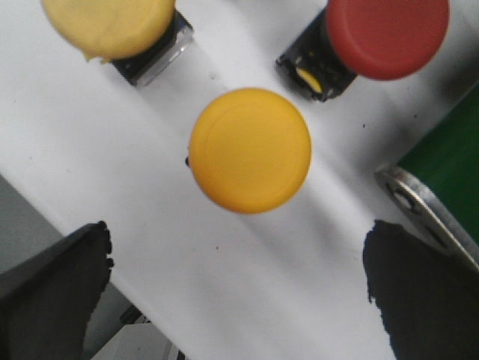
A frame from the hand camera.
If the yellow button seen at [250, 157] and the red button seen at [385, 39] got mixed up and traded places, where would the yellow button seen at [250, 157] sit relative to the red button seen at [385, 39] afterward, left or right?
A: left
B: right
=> B: right
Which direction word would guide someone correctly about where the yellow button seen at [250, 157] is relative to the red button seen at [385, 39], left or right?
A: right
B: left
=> B: left
